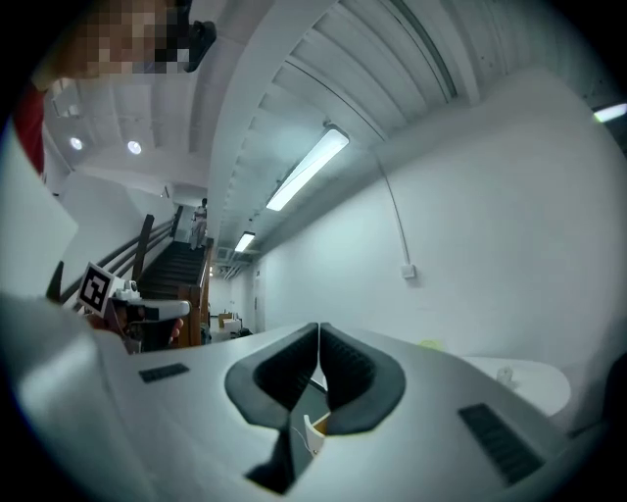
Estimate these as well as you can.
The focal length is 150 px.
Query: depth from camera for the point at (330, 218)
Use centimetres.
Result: about 178.6cm
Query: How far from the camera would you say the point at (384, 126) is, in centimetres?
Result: about 110.5cm
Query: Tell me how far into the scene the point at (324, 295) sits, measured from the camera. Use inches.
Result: about 65.5in
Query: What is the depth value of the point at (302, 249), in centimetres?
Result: about 222.3cm
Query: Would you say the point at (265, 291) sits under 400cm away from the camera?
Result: yes
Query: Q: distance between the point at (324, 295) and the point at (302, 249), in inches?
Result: about 32.8in
